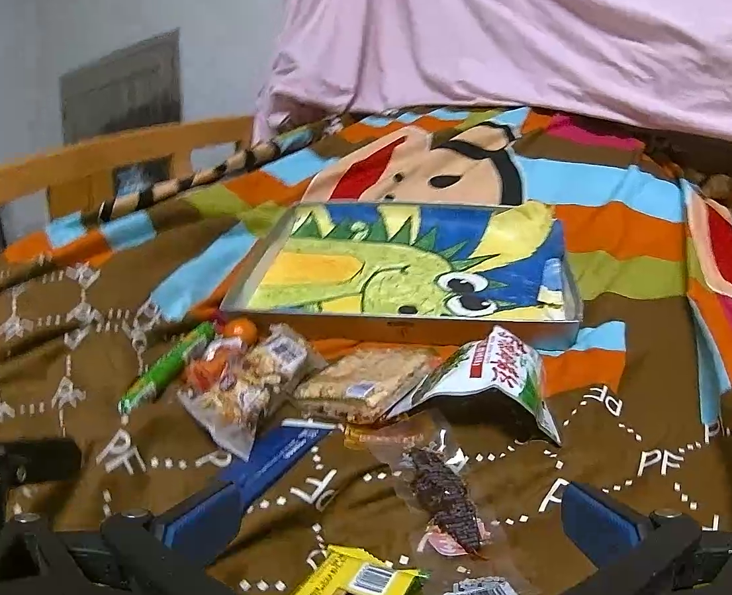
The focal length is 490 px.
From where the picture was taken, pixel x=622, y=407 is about 32 cm away.
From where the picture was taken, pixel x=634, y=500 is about 24 cm away.
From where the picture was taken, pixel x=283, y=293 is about 55 cm away.
